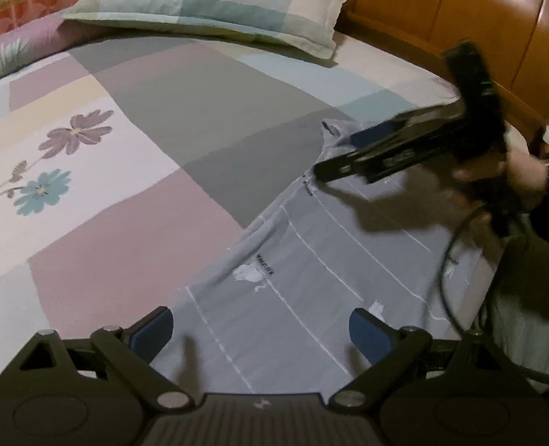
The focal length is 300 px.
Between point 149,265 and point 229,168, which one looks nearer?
point 149,265

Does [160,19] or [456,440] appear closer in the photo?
[456,440]

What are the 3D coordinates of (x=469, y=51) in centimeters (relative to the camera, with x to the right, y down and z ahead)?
(16.0, -14.2, 17.7)

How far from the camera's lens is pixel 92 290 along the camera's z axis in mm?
187

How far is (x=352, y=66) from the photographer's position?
1.777 feet

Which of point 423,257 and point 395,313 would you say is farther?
point 423,257

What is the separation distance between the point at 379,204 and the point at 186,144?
0.678ft

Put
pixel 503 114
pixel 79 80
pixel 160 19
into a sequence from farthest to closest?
pixel 160 19 → pixel 79 80 → pixel 503 114

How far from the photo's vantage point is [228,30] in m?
0.544

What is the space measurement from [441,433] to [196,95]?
1.415 ft

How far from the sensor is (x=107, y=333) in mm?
89

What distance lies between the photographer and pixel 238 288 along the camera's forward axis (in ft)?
0.657

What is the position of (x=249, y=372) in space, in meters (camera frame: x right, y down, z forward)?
(-0.015, 0.090, 0.165)

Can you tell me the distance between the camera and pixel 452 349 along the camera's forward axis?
0.263ft

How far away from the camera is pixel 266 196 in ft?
0.876

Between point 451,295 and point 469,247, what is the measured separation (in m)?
0.071

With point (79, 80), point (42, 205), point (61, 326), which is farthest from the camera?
point (79, 80)

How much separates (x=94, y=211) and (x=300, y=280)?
0.189 m

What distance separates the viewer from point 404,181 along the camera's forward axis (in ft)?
0.999

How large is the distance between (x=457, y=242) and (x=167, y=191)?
282 mm

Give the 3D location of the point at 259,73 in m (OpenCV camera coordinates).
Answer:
(-0.022, -0.246, 0.453)

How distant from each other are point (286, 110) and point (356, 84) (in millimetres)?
188

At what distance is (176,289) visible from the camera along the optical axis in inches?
7.84
